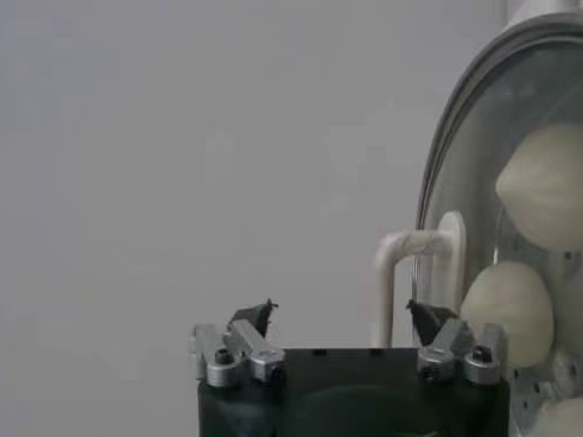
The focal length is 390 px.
[INFO] range to pixel [414, 58] (cm): 59.1
[INFO] camera depth of pixel [276, 105] (cm): 59.0
[INFO] depth of pixel [73, 61] (cm): 59.0
[INFO] estimated depth of pixel [480, 40] (cm): 59.1
[INFO] lens-to-pixel [178, 151] distance (cm): 58.4
